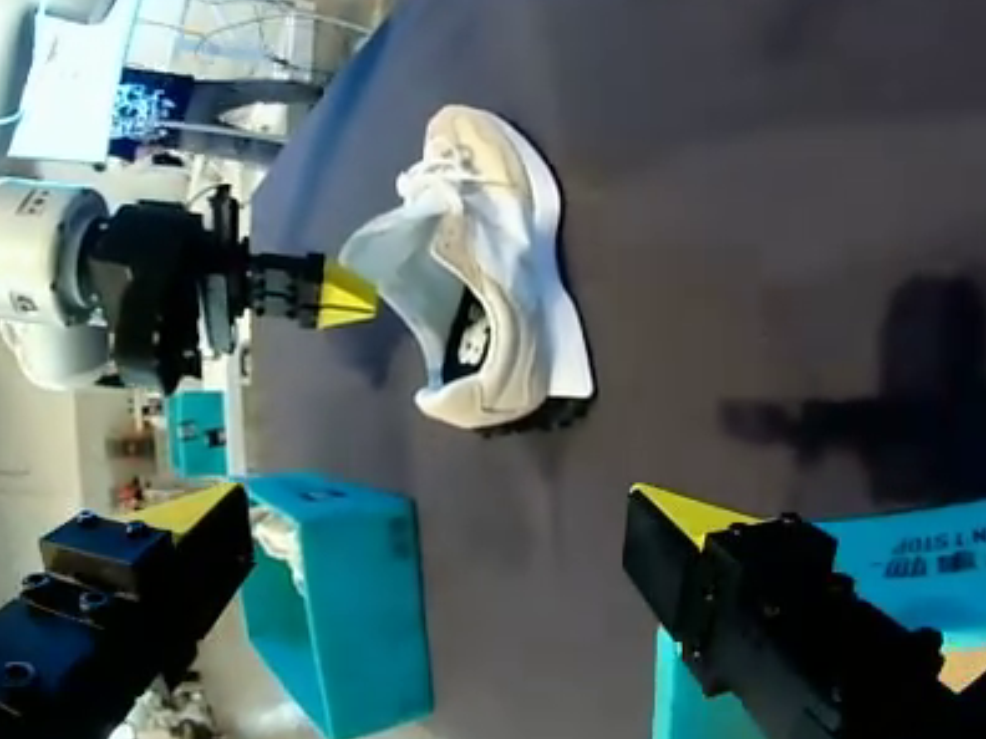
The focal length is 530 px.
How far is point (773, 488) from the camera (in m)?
0.25
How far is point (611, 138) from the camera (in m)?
0.37
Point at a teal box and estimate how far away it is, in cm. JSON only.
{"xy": [339, 643], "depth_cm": 47.0}
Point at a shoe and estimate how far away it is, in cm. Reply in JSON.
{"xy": [461, 260], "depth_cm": 35.4}
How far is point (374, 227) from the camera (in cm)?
35.3
